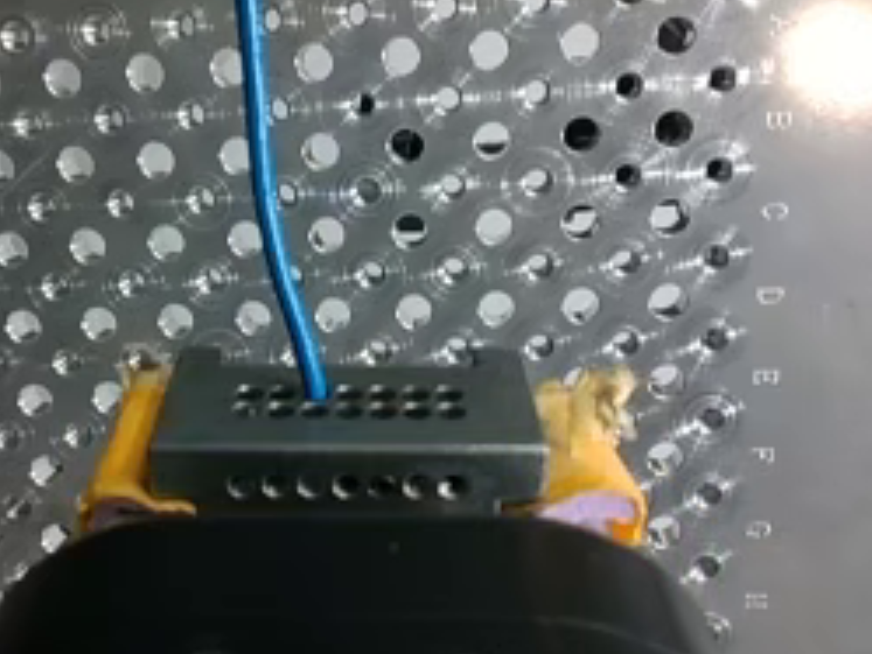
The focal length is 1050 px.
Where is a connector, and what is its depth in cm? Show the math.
Position in the image: (337, 421)
Edge pixels: (155, 430), (541, 430)
Size in pixels = 541 - 155 = 386 px
Physical size ~ 4.2 cm
Depth = focal length * physical size / size in pixels = 1050 * 4.2 / 386 = 11.4 cm
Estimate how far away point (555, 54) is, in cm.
23.7
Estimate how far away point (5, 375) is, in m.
0.28
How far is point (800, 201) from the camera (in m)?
0.24
